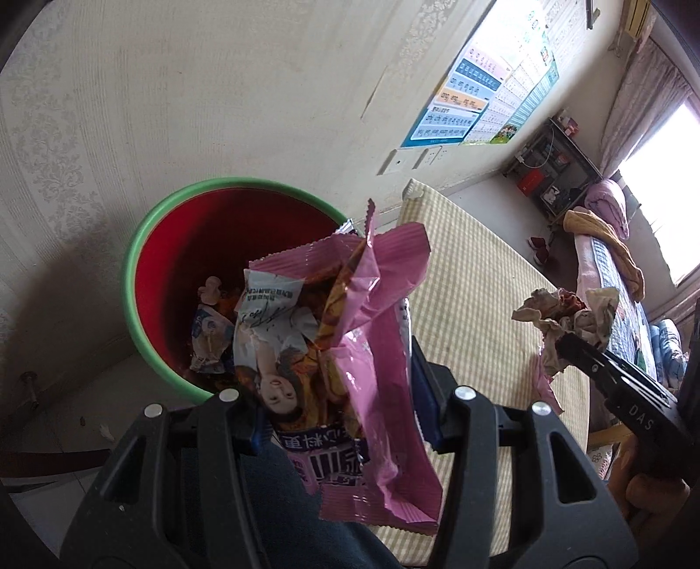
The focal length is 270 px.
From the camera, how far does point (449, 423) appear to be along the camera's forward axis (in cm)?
6.7

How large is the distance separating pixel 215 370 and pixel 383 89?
20.34 inches

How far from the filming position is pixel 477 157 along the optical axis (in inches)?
45.49

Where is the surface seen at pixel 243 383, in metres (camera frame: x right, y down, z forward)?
(-0.035, 0.036, 0.080)

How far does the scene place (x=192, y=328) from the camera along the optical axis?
311 mm

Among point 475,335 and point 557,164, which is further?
point 557,164

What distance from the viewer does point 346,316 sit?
8.0cm

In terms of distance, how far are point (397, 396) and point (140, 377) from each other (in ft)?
2.276

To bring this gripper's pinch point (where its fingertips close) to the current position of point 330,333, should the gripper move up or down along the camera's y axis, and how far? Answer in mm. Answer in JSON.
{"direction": "up", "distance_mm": 17}

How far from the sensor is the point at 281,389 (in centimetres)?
7.7

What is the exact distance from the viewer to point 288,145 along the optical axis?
1.259 ft

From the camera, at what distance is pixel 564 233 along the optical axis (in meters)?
1.604

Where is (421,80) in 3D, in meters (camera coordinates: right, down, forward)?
(0.146, -0.385, 0.418)

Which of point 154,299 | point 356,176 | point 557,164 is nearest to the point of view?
point 154,299

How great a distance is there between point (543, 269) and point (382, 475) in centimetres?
176.3

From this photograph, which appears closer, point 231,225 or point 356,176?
point 231,225

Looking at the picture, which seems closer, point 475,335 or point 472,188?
point 475,335

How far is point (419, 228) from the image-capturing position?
105 mm

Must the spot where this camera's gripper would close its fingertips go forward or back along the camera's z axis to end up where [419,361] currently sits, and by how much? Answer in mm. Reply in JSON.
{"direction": "back", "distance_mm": 38}

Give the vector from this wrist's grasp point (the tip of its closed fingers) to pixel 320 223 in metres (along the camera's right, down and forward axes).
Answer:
(-0.032, -0.093, 0.174)

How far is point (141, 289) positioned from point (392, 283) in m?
0.223

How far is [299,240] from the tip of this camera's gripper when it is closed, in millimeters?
228

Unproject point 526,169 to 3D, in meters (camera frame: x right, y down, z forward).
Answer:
(1.619, -0.957, 1.923)

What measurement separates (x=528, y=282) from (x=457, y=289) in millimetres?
219

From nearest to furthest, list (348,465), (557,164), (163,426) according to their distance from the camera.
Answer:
(163,426) → (348,465) → (557,164)

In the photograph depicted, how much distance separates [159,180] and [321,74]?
0.258 metres

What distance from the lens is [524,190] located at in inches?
77.91
